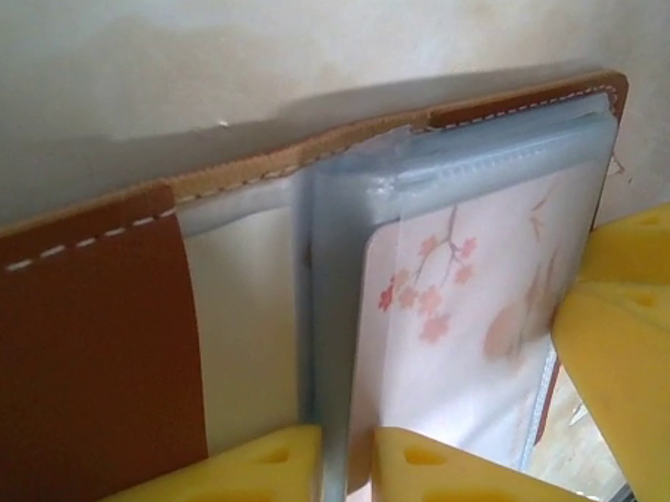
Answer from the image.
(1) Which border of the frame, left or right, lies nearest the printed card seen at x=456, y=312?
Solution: right
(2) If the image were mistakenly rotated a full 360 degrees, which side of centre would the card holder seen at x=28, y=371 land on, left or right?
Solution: left
